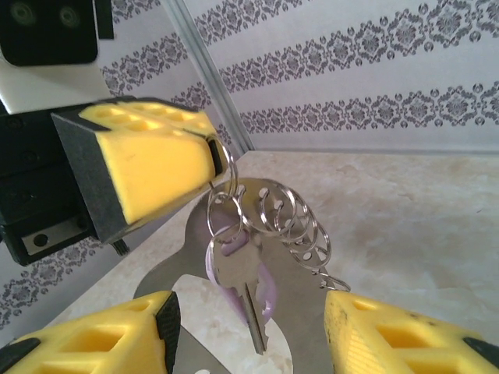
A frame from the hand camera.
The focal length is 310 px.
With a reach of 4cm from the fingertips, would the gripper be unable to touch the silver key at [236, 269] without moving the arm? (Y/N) N
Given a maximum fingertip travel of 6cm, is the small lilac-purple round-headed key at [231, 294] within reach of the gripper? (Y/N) Y
